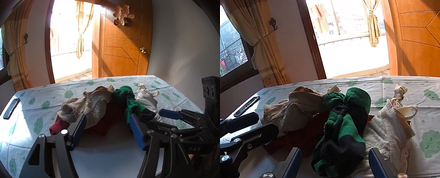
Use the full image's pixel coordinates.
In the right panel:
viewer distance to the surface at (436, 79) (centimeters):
38
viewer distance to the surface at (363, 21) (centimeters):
243
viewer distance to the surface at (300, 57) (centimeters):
110
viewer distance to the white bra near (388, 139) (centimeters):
14
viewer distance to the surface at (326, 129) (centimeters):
16
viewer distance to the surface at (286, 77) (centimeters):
110
